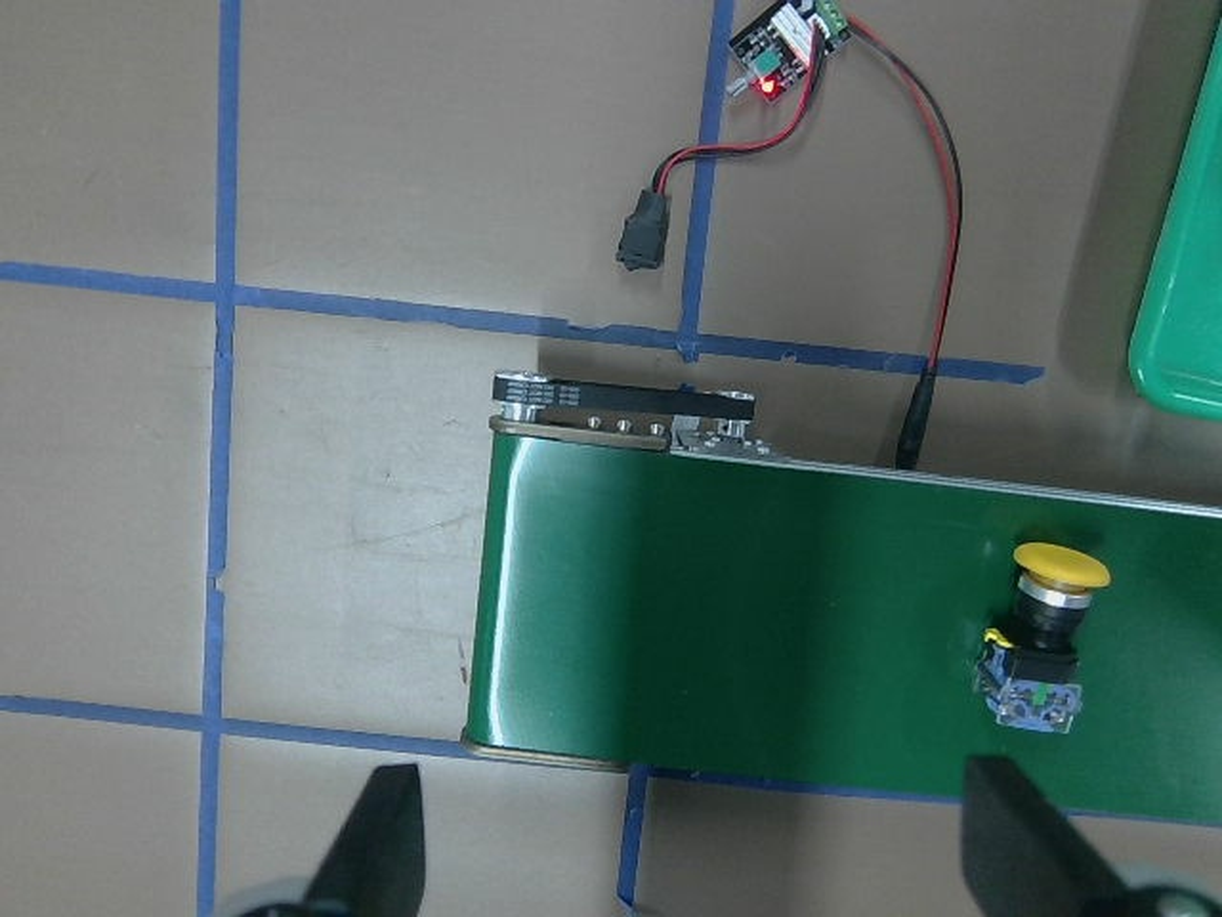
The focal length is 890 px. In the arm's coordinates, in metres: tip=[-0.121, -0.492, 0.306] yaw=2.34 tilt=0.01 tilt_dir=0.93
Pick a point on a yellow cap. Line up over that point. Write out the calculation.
Yellow cap: at (1058, 564)
Where the gripper would land: (646, 524)
Gap right in the image ~ 0.179 m
Gap up in the image ~ -0.020 m
Image right, in the arm's axes = (cos(yaw), sin(yaw)) = (cos(2.34), sin(2.34)) = (-0.696, 0.718)
Image up, in the arm's axes = (-sin(yaw), cos(yaw)) = (-0.718, -0.696)
Move = gap right * image right + gap up * image up = 0.179 * (-0.696, 0.718) + (-0.020) * (-0.718, -0.696) = (-0.110, 0.142) m
Target = tip + move = (-0.121, -0.492) + (-0.110, 0.142) = (-0.231, -0.350) m
Distance to move = sqrt((-0.110)**2 + 0.142**2) = 0.180 m
Already lined up (within 0.02 m)? 0.180 >= 0.02, so no
